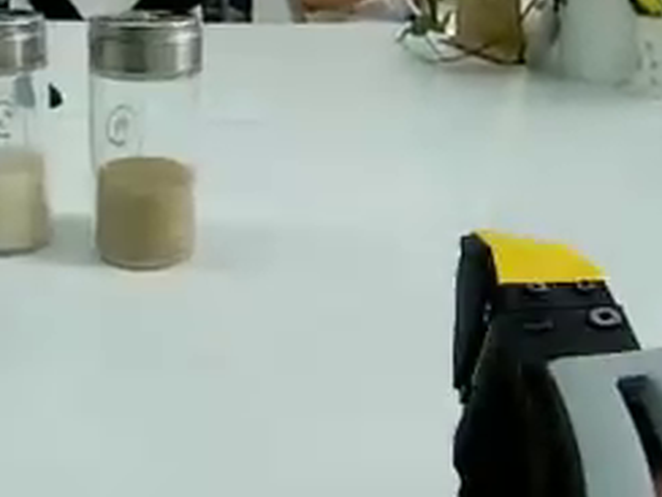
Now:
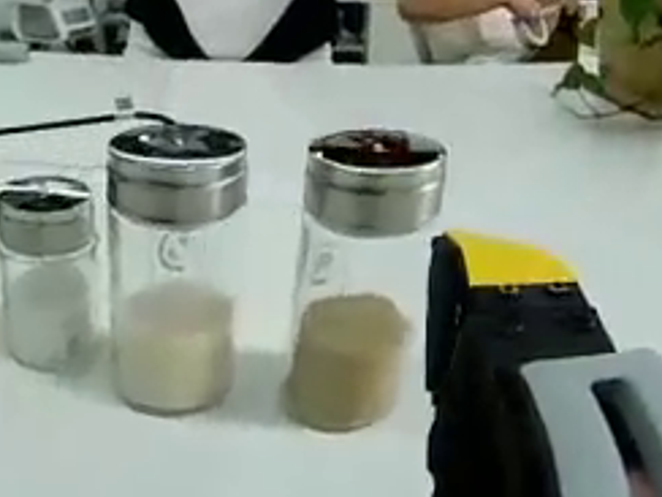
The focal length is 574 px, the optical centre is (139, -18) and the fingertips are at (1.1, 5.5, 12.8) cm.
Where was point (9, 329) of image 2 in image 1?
out of view
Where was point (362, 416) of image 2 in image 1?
[159, 256]
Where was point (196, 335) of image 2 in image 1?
[13, 177]
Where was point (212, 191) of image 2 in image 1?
[15, 43]
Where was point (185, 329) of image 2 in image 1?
[4, 171]
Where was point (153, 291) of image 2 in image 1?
out of view
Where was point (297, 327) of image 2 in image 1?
[96, 178]
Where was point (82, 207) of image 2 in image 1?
out of view
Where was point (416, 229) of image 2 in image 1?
[177, 76]
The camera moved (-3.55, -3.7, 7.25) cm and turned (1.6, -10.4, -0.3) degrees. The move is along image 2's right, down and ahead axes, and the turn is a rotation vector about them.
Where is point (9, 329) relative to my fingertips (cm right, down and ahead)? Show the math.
Match in image 1: out of view, so can't triangulate
Depth ≈ 23.1 cm
Right of the camera ≈ -6.2 cm
Down from the camera ≈ 16.5 cm
Offset = (right, down, depth) - fingertips = (-6.2, 16.5, 23.1) - (1.1, 5.5, 12.8) = (-7.3, 11.0, 10.3) cm
Is that point where the fingertips would close? no
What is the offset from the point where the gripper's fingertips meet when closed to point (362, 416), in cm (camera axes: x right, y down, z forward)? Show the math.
Match in image 1: (159, 256)
Lens distortion: too large to triangulate
Depth ≈ 16.9 cm
Right of the camera ≈ 9.0 cm
Down from the camera ≈ 17.6 cm
Offset = (right, down, depth) - fingertips = (9.0, 17.6, 16.9) - (1.1, 5.5, 12.8) = (7.9, 12.1, 4.1) cm
Is that point where the fingertips would close? no
